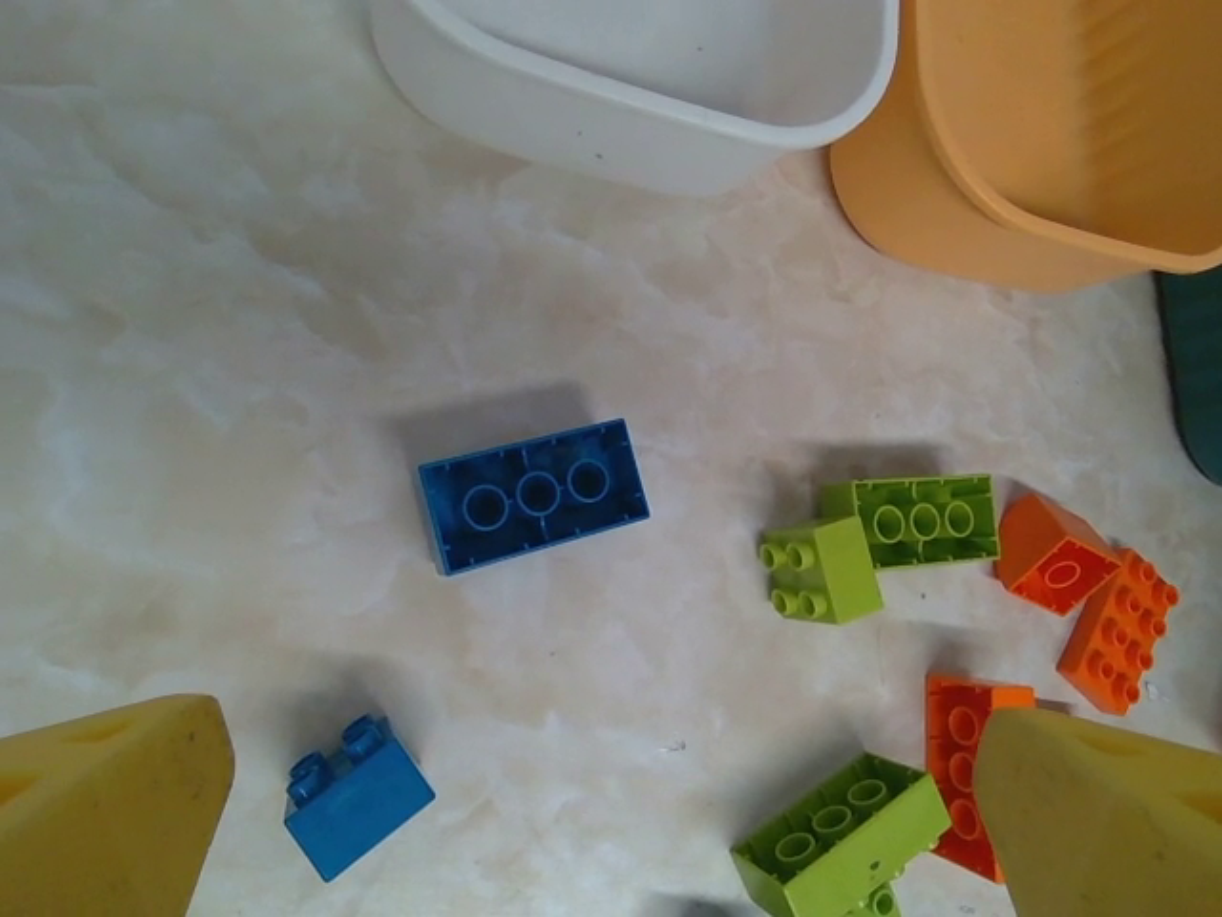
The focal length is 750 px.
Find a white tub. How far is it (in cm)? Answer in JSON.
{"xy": [650, 115], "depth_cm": 19.9}
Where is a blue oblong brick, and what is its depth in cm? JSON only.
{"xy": [533, 495], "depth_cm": 22.2}
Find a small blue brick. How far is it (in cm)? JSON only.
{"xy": [358, 795], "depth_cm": 18.3}
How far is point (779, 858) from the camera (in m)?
0.24
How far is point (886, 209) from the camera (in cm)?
27.2
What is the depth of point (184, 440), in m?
0.21
